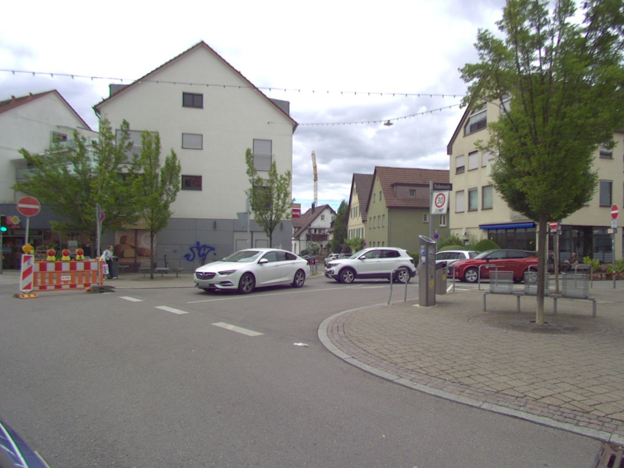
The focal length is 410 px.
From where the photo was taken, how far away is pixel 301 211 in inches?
1206

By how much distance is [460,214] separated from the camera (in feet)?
108

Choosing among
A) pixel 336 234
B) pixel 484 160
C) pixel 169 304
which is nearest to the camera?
pixel 169 304

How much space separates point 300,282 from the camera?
15400 millimetres

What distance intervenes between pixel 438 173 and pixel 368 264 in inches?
1290

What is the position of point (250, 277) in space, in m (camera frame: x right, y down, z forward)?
(-1.95, 1.35, 13.11)

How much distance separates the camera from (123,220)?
2314cm

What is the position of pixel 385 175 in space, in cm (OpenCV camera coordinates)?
(827, -640, 4536)

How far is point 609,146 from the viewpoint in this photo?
6.89 metres

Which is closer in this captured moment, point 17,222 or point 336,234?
point 17,222

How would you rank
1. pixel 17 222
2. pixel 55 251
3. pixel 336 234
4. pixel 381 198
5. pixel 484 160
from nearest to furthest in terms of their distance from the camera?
pixel 17 222 < pixel 55 251 < pixel 484 160 < pixel 381 198 < pixel 336 234

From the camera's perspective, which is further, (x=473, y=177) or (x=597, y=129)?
(x=473, y=177)

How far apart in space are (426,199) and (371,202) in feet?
23.3

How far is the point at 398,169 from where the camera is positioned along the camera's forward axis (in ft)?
152

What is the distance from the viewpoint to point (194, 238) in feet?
92.8

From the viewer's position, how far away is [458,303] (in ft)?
34.8

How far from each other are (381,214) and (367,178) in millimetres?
11821

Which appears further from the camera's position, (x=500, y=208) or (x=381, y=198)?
(x=381, y=198)

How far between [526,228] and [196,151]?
2256 centimetres

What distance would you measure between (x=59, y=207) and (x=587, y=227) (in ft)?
107

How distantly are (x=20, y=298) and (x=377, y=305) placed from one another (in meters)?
10.3

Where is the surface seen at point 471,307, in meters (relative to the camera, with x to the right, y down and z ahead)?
(3.93, 1.77, 9.86)

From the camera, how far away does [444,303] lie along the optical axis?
35.5 feet
